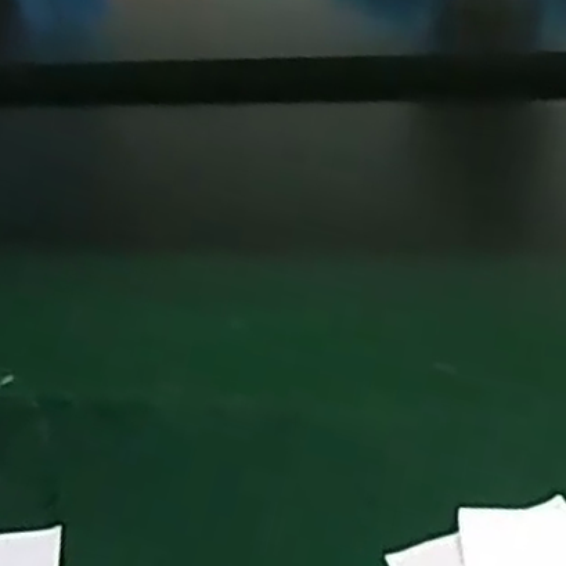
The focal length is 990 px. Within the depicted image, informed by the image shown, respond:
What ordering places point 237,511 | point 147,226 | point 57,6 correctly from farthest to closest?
1. point 57,6
2. point 147,226
3. point 237,511

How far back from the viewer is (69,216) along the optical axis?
120.1 cm

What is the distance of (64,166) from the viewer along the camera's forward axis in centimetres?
117.6

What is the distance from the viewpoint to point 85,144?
3.918 feet

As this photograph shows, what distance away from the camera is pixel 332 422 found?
0.409 m

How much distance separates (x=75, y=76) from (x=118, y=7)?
1.864 ft

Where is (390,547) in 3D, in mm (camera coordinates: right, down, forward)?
(37, 92, 356)

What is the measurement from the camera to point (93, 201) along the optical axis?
4.015 ft

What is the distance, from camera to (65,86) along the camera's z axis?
0.997m

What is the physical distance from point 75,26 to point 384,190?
21.44 inches

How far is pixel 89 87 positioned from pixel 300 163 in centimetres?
47.8

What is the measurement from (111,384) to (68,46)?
1.196m

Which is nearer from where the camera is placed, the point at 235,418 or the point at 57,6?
the point at 235,418

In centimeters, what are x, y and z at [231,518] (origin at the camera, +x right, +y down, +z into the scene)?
(-1.9, 8.7, 37.1)

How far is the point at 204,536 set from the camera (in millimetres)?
364

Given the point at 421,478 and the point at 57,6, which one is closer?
the point at 421,478

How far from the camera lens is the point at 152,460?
39.4cm

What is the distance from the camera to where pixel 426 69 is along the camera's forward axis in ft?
3.222

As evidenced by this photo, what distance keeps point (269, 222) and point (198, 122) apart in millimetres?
192

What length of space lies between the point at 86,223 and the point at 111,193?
0.172 feet

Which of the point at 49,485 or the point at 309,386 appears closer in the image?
the point at 49,485

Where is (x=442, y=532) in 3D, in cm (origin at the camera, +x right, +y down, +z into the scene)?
(5.6, 8.8, 36.1)

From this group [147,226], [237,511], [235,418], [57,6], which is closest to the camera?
[237,511]
